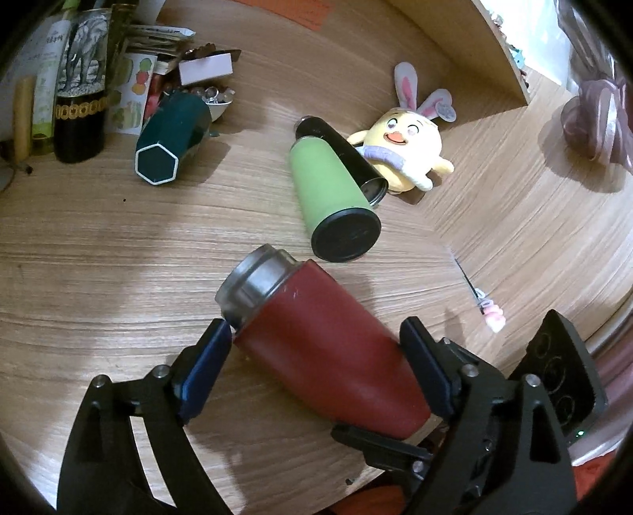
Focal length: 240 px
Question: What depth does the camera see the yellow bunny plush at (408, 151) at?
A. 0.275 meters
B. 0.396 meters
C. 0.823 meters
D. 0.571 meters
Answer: B

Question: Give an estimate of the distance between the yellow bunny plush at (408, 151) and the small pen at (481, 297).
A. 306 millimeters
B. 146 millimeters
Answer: A

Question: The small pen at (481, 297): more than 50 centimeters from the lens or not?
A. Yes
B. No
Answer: B

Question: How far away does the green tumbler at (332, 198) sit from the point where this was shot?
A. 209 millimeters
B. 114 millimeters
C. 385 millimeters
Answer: A

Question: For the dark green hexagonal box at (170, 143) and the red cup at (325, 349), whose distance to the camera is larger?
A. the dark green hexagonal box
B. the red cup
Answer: A

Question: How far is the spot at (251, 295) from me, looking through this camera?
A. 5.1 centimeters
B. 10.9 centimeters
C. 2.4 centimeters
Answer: B

